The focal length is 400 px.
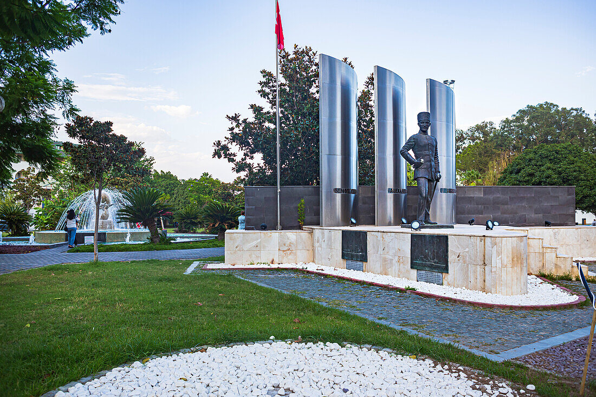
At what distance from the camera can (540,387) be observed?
3457 mm

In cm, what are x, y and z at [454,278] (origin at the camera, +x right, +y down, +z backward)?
(330, 169, -839)

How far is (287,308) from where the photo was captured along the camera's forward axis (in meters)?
6.54

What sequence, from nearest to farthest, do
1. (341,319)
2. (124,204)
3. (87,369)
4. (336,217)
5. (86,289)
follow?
(87,369) → (341,319) → (86,289) → (336,217) → (124,204)

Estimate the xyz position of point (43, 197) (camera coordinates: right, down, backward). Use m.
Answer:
(-22.86, -0.05, -35.66)

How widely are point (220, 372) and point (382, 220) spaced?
36.3 ft

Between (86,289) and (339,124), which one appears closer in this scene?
(86,289)

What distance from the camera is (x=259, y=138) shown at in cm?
2014

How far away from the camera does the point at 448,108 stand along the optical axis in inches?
628

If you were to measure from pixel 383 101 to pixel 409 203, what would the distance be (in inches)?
168

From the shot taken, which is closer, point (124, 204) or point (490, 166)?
point (124, 204)

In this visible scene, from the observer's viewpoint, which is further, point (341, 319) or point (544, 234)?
point (544, 234)

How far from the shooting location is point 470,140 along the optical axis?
184 ft

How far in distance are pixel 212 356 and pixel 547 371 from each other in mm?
3357

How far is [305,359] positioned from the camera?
4.13 metres

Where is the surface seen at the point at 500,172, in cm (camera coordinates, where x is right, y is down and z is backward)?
(1875, -240, -3675)

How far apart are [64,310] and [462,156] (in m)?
52.3

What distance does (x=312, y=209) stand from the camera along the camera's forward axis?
47.8ft

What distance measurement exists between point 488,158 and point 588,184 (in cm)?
2376

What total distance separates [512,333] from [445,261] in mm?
3268

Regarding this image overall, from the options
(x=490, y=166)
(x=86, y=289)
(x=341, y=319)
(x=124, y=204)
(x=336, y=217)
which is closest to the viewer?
(x=341, y=319)

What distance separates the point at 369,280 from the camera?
9609mm

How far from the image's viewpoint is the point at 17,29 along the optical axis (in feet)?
10.7
